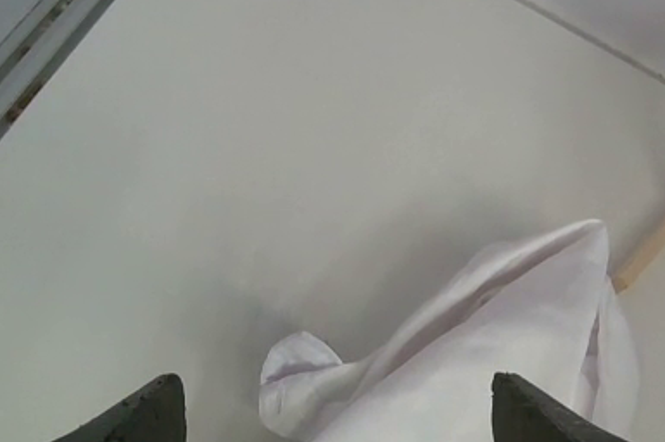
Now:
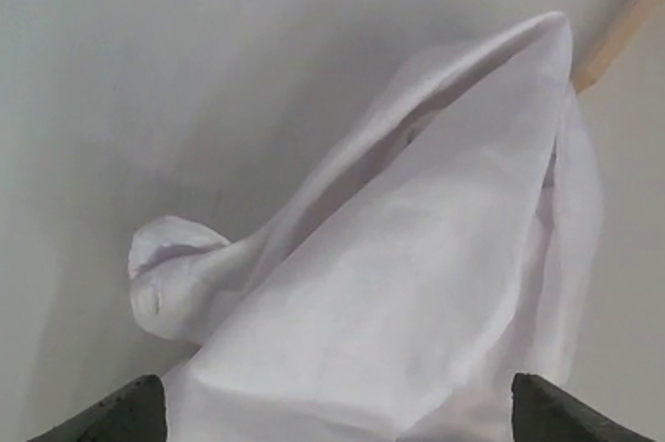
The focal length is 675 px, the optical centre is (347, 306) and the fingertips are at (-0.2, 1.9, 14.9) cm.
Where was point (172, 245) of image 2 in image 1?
[296, 363]
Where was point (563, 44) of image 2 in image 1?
[602, 240]
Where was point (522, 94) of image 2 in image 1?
[571, 272]
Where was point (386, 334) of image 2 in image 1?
out of view
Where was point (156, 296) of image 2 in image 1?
[279, 400]
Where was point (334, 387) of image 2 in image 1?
out of view
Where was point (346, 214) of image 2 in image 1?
[435, 346]
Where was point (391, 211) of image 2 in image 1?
[471, 346]
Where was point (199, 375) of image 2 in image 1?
out of view
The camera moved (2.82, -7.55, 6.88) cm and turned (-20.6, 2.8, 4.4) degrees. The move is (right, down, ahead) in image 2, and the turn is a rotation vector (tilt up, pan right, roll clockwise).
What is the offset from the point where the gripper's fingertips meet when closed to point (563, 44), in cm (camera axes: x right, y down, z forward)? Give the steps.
Same point in image 1: (602, 240)
Lens distortion: small
With the camera's turn undone = (602, 240) rotated by (20.6, -2.8, -4.4) degrees = (575, -43)
Disparity in y = -43 - 44 = -87 px
Pixels from centre = -43 - 306 = -349 px
Depth = (focal length * move down - pixels from centre * move ahead) / disparity = (675 * (-7.55) - (-349) * 6.88) / (-87) = (-5096.25 - (-2401.12)) / (-87) = -2695.13 / (-87) = 31.0 cm
Right of the camera ~ 10.0 cm
Down from the camera ~ -12.2 cm
Offset = (right, down, depth) - fingertips = (10.0, -12.2, 31.0) - (-0.2, 1.9, 14.9) = (10.2, -14.1, 16.1) cm
If I closed now, would that point be between the fingertips? no
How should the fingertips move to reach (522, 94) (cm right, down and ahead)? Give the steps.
Same point in image 1: (571, 272)
Lens distortion: small
With the camera's turn undone = (571, 272) rotated by (20.6, -2.8, -4.4) degrees = (540, -2)
Disparity in y = -2 - 94 = -96 px
Pixels from centre = -2 - 306 = -308 px
Depth = (focal length * move down - pixels from centre * move ahead) / disparity = (675 * (-7.55) - (-308) * 6.88) / (-96) = (-5096.25 - (-2119.04)) / (-96) = -2977.21 / (-96) = 31.0 cm
Right of the camera = (x - centre x) * depth / focal length = (522 - 347) * 31.0 / 675 = 8.0 cm
Down from the camera = (y - centre y) * depth / focal length = (94 - 306) * 31.0 / 675 = -9.7 cm
Offset = (right, down, depth) - fingertips = (8.0, -9.7, 31.0) - (-0.2, 1.9, 14.9) = (8.2, -11.6, 16.1) cm
If I closed now, would that point be between the fingertips? no
